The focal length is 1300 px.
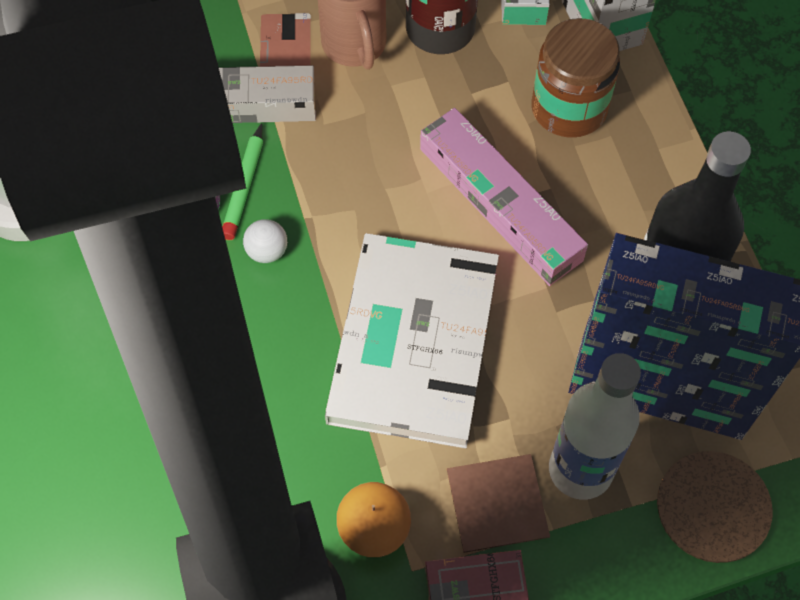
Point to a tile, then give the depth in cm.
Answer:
(497, 503), 118.0 cm

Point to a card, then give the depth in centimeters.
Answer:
(285,40), 140.7 centimeters

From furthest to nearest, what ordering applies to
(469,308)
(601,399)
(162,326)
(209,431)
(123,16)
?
(469,308) → (601,399) → (209,431) → (162,326) → (123,16)

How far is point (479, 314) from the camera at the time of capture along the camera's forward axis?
1.24 m

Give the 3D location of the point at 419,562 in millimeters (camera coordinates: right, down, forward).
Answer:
(17, 234, 1161)

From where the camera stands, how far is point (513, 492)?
118.5cm

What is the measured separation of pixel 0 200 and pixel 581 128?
1.918ft

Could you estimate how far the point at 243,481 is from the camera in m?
0.84

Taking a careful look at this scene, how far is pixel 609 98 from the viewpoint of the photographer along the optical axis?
1.32 m

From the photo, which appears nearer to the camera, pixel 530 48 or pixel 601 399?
pixel 601 399

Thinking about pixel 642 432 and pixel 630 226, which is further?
pixel 630 226

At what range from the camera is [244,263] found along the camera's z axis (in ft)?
4.24

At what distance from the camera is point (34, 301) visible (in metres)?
1.27

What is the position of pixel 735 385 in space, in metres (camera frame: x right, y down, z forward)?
(0.287, 0.073, 1.114)

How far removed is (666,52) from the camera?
7.788 ft

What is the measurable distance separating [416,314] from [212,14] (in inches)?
17.11

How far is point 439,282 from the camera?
4.120 feet

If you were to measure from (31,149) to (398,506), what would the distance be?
617 millimetres

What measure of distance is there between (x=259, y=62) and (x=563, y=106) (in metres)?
0.33
